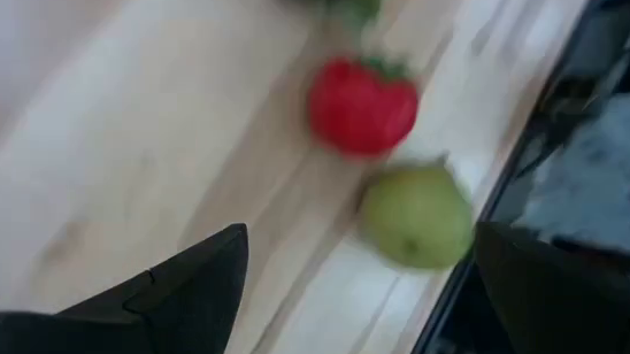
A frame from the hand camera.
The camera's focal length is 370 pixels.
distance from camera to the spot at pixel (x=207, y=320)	3.2 in
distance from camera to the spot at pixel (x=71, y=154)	7.5 in
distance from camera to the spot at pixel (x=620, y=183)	59.2 in
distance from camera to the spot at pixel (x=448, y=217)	9.4 in
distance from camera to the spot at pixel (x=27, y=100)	7.1 in
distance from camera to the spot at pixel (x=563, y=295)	2.7 in
